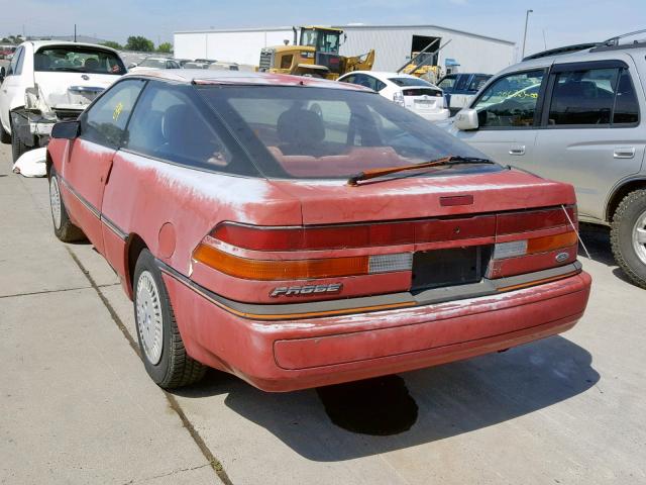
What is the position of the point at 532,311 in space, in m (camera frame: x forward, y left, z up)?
(2.82, -0.91, -0.30)

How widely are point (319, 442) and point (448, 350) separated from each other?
71 centimetres

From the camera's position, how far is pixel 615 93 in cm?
521

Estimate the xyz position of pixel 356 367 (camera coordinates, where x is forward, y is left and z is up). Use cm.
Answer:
(244, -13, -47)

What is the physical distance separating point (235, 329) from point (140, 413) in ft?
3.03

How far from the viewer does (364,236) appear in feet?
8.00

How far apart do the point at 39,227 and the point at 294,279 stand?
4.56 meters

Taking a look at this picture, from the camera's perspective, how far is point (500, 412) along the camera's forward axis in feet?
10.3

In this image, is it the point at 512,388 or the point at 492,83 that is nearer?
the point at 512,388

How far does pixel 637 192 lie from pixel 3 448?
4612mm

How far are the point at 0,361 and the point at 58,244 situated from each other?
7.58 feet

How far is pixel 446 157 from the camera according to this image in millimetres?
3273

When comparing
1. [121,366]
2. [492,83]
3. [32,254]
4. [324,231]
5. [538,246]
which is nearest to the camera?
[324,231]

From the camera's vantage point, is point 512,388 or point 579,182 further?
point 579,182

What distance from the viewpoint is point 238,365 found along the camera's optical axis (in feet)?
7.91

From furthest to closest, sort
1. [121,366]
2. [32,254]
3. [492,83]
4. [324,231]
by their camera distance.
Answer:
1. [492,83]
2. [32,254]
3. [121,366]
4. [324,231]

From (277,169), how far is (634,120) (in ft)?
11.8

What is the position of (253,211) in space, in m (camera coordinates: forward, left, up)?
(2.35, 0.25, 0.11)

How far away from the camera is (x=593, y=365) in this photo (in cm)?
372

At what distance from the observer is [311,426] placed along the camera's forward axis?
9.67ft

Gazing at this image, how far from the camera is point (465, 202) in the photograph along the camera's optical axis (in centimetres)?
264

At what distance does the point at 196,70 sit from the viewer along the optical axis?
3891mm

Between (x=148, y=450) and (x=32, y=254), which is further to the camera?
(x=32, y=254)
